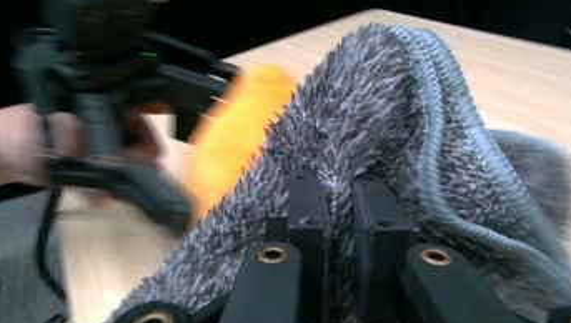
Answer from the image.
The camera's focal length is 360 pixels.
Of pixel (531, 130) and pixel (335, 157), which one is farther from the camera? Pixel (531, 130), it's more distant.
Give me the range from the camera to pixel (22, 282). I'd estimate 116.4 cm.
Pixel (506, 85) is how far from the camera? About 40.3 cm.
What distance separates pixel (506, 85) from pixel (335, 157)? 39.9 cm
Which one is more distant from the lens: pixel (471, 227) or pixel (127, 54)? Pixel (127, 54) is deeper.
